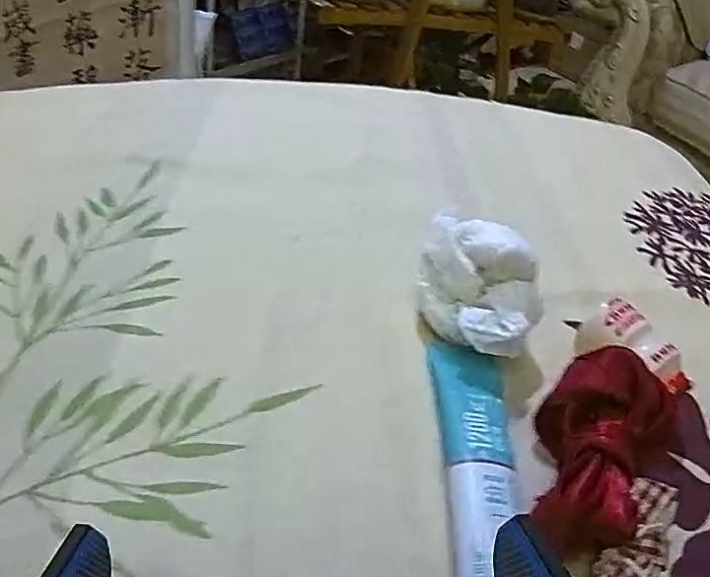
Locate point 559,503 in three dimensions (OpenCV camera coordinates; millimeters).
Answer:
(50, 50, 132)

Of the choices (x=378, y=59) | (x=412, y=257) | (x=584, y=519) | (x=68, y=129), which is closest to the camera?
(x=584, y=519)

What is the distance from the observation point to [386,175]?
10.98 inches

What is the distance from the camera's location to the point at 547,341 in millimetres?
204

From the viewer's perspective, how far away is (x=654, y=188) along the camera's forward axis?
1.026 feet

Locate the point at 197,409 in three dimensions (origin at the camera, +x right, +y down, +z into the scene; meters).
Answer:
(-0.044, 0.034, 0.165)

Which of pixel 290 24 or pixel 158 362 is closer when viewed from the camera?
pixel 158 362

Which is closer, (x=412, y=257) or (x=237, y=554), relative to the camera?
(x=237, y=554)

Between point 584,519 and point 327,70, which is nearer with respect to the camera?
point 584,519

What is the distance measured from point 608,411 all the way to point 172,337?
0.133m

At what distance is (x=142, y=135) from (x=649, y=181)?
27.8 cm

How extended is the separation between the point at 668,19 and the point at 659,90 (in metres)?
0.190

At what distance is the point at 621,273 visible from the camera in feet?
0.798

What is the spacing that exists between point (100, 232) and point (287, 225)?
7.5cm

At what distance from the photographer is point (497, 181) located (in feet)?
0.943

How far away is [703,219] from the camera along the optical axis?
29.4 cm

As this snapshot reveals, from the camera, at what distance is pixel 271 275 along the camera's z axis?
0.699 feet

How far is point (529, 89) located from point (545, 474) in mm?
1419

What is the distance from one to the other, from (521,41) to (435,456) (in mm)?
1184

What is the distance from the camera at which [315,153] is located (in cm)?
28.8

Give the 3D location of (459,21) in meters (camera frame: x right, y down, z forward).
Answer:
(0.207, -0.523, 1.086)

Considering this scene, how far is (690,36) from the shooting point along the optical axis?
4.430 ft

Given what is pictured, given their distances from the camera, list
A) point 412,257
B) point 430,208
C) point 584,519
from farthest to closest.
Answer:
point 430,208 → point 412,257 → point 584,519
